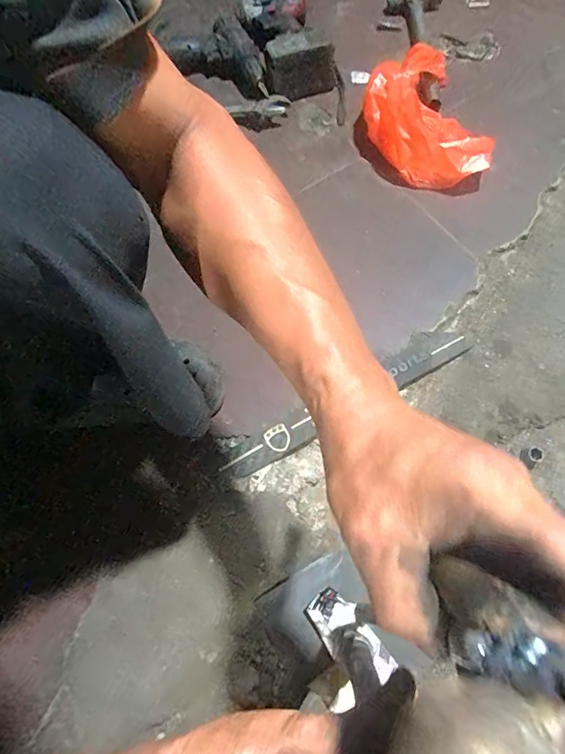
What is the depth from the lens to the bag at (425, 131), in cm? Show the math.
Edges: (385, 60), (457, 185)
Physical size across the line of sight ≈ 22.1 cm
Apparent size = √((457 - 385)² + (185 - 60)²) = 144 px
Focal length ≈ 440 px
Distance = focal length · physical size / apparent size = 440 · 22.1 / 144 = 67.5 cm
